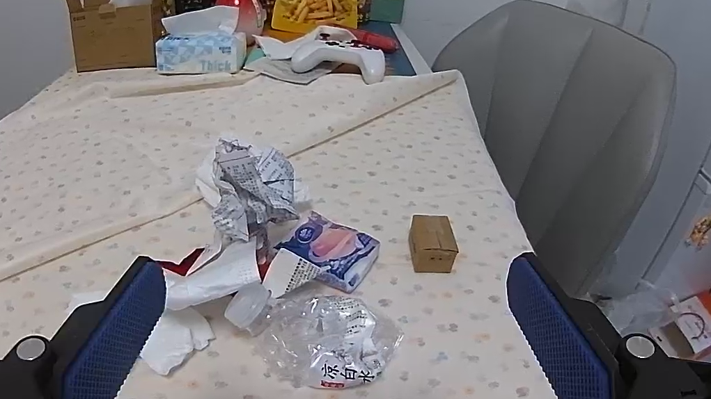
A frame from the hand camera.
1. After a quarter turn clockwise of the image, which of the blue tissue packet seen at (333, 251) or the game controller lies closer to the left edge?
the blue tissue packet
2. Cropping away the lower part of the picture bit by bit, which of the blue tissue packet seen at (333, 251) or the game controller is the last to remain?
the game controller
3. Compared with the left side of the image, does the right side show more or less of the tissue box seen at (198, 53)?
less
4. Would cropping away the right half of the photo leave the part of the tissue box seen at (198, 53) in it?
yes
